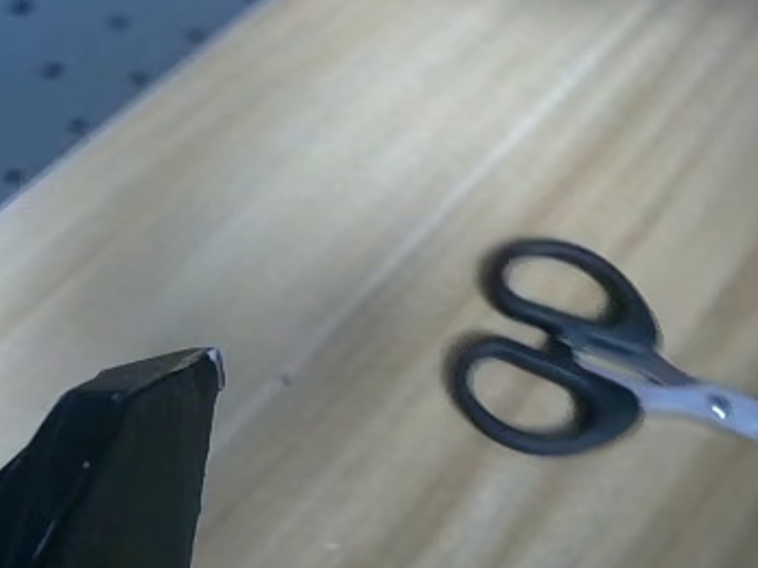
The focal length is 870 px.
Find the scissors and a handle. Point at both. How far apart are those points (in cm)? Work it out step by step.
Scissors: at (601, 359), depth ≈ 24.2 cm
Handle: at (606, 407), depth ≈ 23.6 cm
Gap across the image ≈ 1.3 cm
Depth gap = 24.2 - 23.6 = 0.6 cm
Distance = √(gap across the image² + depth gap²) = √(1.3² + 0.6²) = 1.4 cm
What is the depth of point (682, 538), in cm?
22.4
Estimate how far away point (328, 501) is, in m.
0.222
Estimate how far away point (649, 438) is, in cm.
23.6
